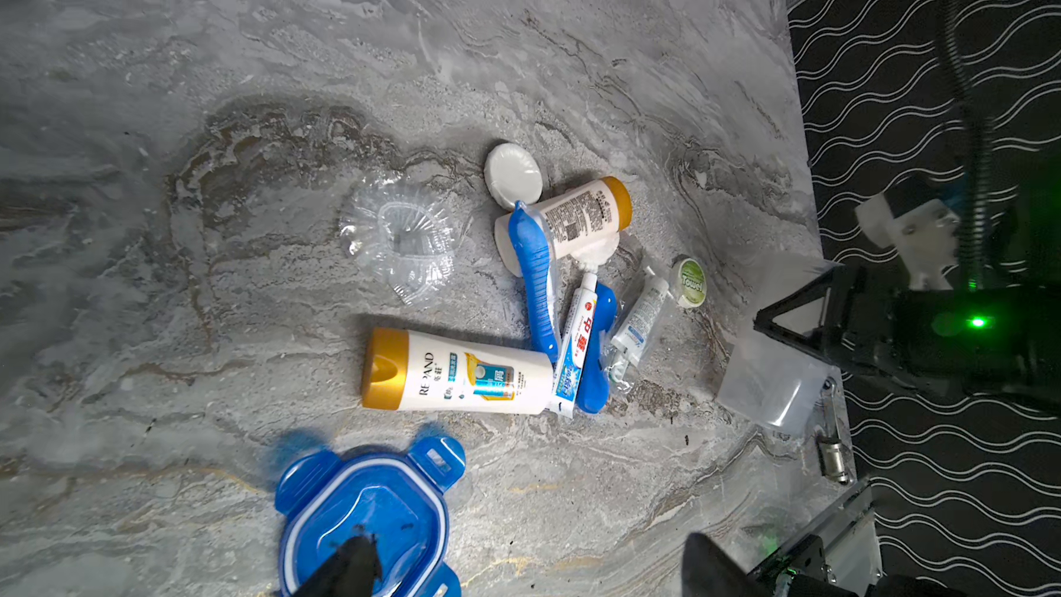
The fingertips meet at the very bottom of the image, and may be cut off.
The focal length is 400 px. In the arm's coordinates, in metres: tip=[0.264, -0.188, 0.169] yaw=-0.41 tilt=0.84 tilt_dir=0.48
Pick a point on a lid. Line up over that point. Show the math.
Lid: pixel (338, 491)
Going straight down, the gripper lands at: (374, 469)
Offset right in the picture ≈ -0.017 m
Offset up in the picture ≈ -0.009 m
Picture right, in the arm's axes = (cos(yaw), sin(yaw)) = (cos(-0.41), sin(-0.41)) = (0.917, -0.399)
Picture up, in the arm's axes = (-sin(yaw), cos(yaw)) = (0.399, 0.917)
Move = offset right * picture right + offset up * picture up = -0.017 * (0.917, -0.399) + (-0.009) * (0.399, 0.917) = (-0.019, -0.001) m
New position = tip + move = (0.264, -0.188) + (-0.019, -0.001) = (0.245, -0.189) m
Distance to move = sqrt((-0.019)^2 + (-0.001)^2) = 0.019 m
Lined up to begin with (within 0.02 m)? 0.019 < 0.02, so yes
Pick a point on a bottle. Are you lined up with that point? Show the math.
Bottle: pixel (462, 370)
Going straight down, the gripper lands at: (374, 469)
Offset right in the picture ≈ 0.044 m
Offset up in the picture ≈ 0.052 m
Picture right, in the arm's axes = (cos(yaw), sin(yaw)) = (cos(-0.41), sin(-0.41)) = (0.917, -0.399)
Picture up, in the arm's axes = (-sin(yaw), cos(yaw)) = (0.399, 0.917)
Move = offset right * picture right + offset up * picture up = 0.044 * (0.917, -0.399) + 0.052 * (0.399, 0.917) = (0.061, 0.030) m
New position = tip + move = (0.264, -0.188) + (0.061, 0.030) = (0.325, -0.158) m
Distance to move = sqrt(0.061^2 + 0.030^2) = 0.068 m
Lined up (within 0.02 m)? 0.068 >= 0.02, so no
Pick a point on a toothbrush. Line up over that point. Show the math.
Toothbrush: pixel (539, 275)
Going straight down, the gripper lands at: (374, 469)
Offset right in the picture ≈ 0.093 m
Offset up in the picture ≈ 0.111 m
Picture right, in the arm's axes = (cos(yaw), sin(yaw)) = (cos(-0.41), sin(-0.41)) = (0.917, -0.399)
Picture up, in the arm's axes = (-sin(yaw), cos(yaw)) = (0.399, 0.917)
Move = offset right * picture right + offset up * picture up = 0.093 * (0.917, -0.399) + 0.111 * (0.399, 0.917) = (0.130, 0.065) m
New position = tip + move = (0.264, -0.188) + (0.130, 0.065) = (0.394, -0.123) m
Distance to move = sqrt(0.130^2 + 0.065^2) = 0.145 m
Lined up to begin with (within 0.02 m)? 0.145 >= 0.02, so no
